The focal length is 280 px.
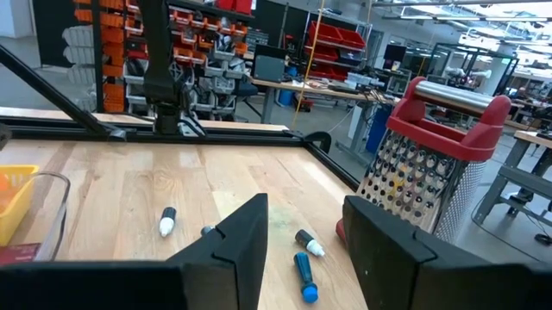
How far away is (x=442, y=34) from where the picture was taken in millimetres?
5102

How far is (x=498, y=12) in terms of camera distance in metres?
4.704

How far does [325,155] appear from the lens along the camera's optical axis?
0.719 m

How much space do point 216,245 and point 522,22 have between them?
6.593 m

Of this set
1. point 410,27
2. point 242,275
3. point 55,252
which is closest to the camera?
point 242,275

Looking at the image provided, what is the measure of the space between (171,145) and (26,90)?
328.2 cm

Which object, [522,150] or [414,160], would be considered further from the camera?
[522,150]

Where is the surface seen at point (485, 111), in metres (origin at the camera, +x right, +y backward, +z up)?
(0.220, -0.292, 0.047)

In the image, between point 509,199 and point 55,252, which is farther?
point 509,199

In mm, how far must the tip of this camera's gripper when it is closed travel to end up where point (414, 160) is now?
273

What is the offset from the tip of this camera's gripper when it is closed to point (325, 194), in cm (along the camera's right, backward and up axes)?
(8.7, -45.5, -5.9)

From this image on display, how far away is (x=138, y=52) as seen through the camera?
198.0 centimetres

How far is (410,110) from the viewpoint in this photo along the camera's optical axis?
14.62 inches

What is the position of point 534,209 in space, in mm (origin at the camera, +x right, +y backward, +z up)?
(2250, -2414, -472)

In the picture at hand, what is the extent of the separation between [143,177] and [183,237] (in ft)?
0.562

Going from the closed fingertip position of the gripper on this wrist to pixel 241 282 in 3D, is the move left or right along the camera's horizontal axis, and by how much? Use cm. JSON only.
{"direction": "left", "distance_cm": 1.9}

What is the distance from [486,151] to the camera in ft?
0.990

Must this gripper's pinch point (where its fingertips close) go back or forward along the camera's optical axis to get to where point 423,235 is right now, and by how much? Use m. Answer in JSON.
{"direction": "back", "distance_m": 0.040}

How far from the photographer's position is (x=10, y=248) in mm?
262

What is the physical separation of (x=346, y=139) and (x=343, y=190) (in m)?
3.170

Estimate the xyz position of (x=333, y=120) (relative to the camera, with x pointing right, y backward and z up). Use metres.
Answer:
(0.875, -4.360, 0.561)

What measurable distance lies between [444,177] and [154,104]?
0.566 m

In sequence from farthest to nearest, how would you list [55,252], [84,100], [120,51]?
[84,100]
[120,51]
[55,252]

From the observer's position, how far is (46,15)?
3253 millimetres

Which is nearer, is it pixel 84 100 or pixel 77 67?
pixel 77 67

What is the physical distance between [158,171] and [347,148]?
303.2 centimetres

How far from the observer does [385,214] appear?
3.31 inches
